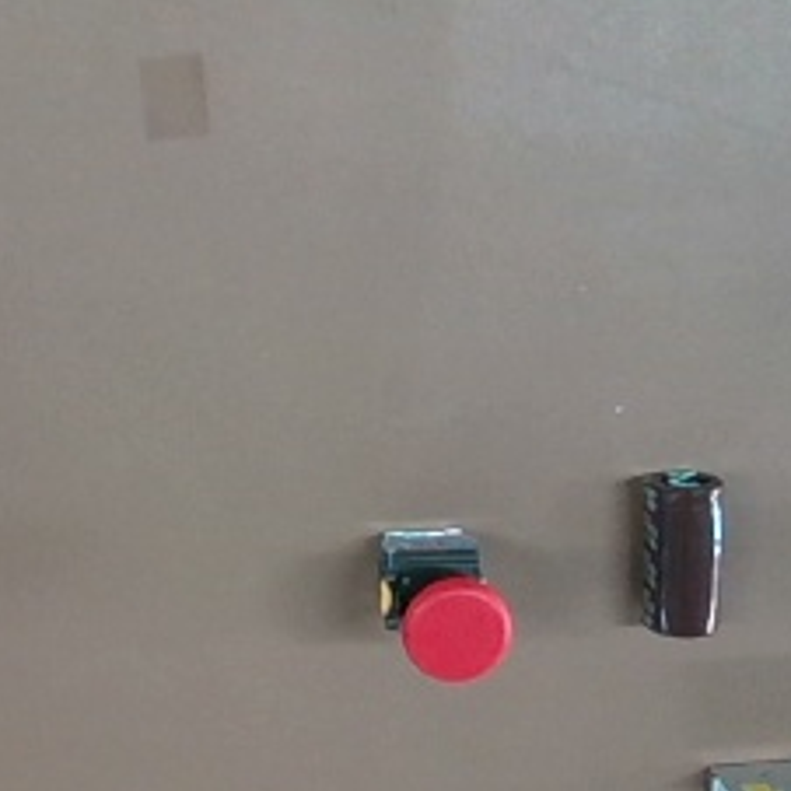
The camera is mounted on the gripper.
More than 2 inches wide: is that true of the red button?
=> No
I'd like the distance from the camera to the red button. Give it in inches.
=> 18.9
